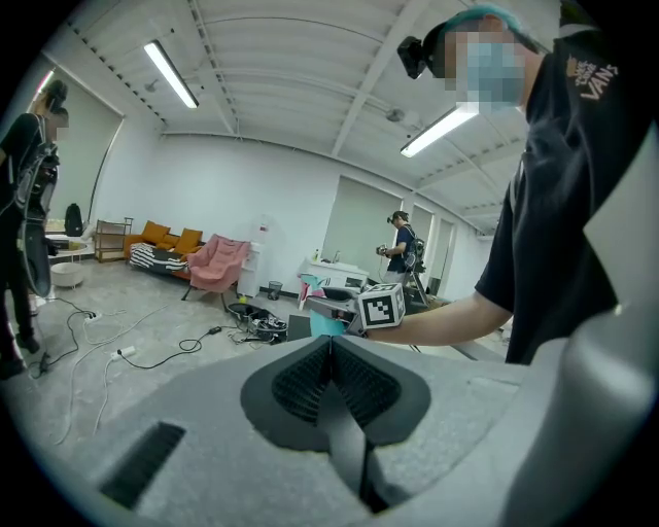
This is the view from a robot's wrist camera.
Operator: Depth ordering question: point [380, 269] in front of the bottle at [326, 325] relative to the camera?
Robot: no
Operator: What distance is point [452, 241] from the camera at?
Robot: roughly 12.5 feet
Operator: How far from the camera would you say point [238, 328] is?
Robot: roughly 4.8 feet
Operator: Point [336, 324] and point [238, 328]: distance?
Robot: roughly 5.4 feet
Operator: Is point [267, 182] further away from the camera than point [336, 324]?
Robot: yes
Operator: is point [390, 242] closer than 20 feet to the camera
Robot: yes
Operator: Checking: how far is point [318, 125] from my camera right now?
Robot: roughly 6.7 feet
Operator: What's the distance between the bottle at [326, 325] and point [318, 125]?
Robot: roughly 9.6 feet
